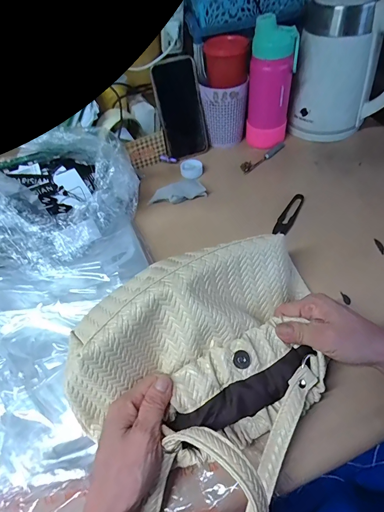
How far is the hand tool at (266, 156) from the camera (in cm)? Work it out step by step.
Opposite edges: (240, 169), (284, 145)
Physical size across the view ≈ 9.7 cm
Size in the image = √((284 - 240)² + (169 - 145)²) = 50 px
Focal length ≈ 310 px
Distance = focal length × physical size / size in the image = 310 × 9.7 / 50 = 60.1 cm
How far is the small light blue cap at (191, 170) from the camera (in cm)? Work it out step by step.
Opposite edges: (180, 169), (203, 169)
Physical size across the view ≈ 4.5 cm
Size in the image = 203 - 180 = 23 px
Distance = focal length × physical size / size in the image = 310 × 4.5 / 23 = 60.7 cm
